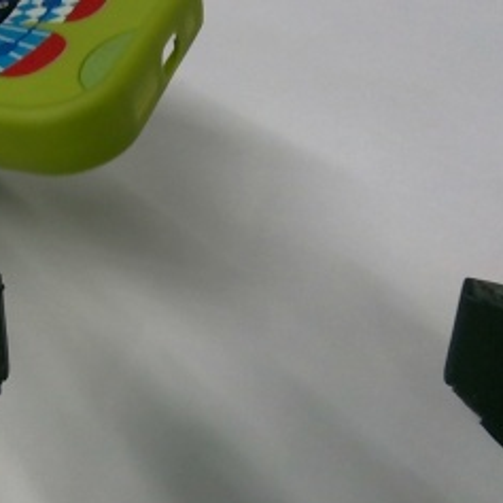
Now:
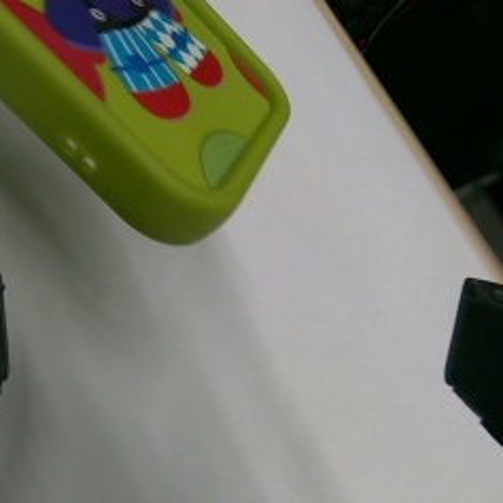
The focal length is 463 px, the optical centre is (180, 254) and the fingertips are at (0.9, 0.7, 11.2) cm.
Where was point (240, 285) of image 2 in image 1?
[336, 193]
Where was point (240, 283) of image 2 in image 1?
[336, 191]
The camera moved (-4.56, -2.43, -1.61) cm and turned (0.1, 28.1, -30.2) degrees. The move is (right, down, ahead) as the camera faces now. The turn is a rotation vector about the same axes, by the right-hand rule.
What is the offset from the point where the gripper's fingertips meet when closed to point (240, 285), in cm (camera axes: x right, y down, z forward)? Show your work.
Match in image 1: (336, 193)
Lens distortion: small
With the camera's turn undone = (336, 193) rotated by (-0.1, -28.1, 30.2) degrees = (122, 222)
Disparity in x = 122 − 240 = -118 px
Pixels from centre = 122 − 180 = -58 px
Depth = (focal length × move right − pixels from centre × move ahead) / disparity = (463 × (-4.56) − (-58) × (-1.61)) / (-118) = (-2111.28 − 93.38) / (-118) = -2204.66 / (-118) = 18.7 cm
Right of the camera = (x − centre x) × depth / focal length = (240 − 180) × 18.7 / 463 = 2.4 cm
Down from the camera = (y − centre y) × depth / focal length = (285 − 254) × 18.7 / 463 = 1.3 cm
Offset = (right, down, depth) − fingertips = (2.4, 1.3, 18.7) − (0.9, 0.7, 11.2) = (1.5, 0.6, 7.5) cm
If I closed now, would that point be between the fingertips? no
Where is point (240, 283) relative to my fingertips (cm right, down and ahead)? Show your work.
Match in image 1: (336, 191)
Lens distortion: small
With the camera's turn undone = (336, 191) rotated by (-0.1, -28.1, 30.2) degrees = (123, 220)
Disparity in x = 123 − 240 = -117 px
Pixels from centre = 123 − 180 = -57 px
Depth = (focal length × move right − pixels from centre × move ahead) / disparity = (463 × (-4.56) − (-57) × (-1.61)) / (-117) = (-2111.28 − 91.77) / (-117) = -2203.05 / (-117) = 18.8 cm
Right of the camera = (x − centre x) × depth / focal length = (240 − 180) × 18.8 / 463 = 2.4 cm
Down from the camera = (y − centre y) × depth / focal length = (283 − 254) × 18.8 / 463 = 1.2 cm
Offset = (right, down, depth) − fingertips = (2.4, 1.2, 18.8) − (0.9, 0.7, 11.2) = (1.5, 0.5, 7.6) cm
If I closed now, would that point be between the fingertips? no
